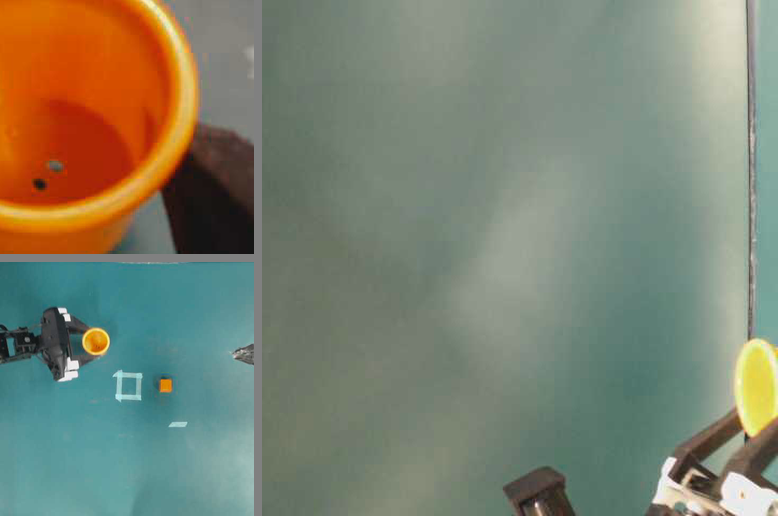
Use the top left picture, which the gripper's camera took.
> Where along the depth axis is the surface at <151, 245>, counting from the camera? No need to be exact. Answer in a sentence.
The range from the camera to the surface at <151, 245> is 18 centimetres.
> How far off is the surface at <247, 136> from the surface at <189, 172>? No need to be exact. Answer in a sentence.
A string stretched from the surface at <189, 172> to the surface at <247, 136> would measure 6 centimetres.
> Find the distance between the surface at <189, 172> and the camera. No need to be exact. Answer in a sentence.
From the viewpoint of this photo, the surface at <189, 172> is 14 centimetres away.
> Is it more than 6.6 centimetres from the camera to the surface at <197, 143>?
yes
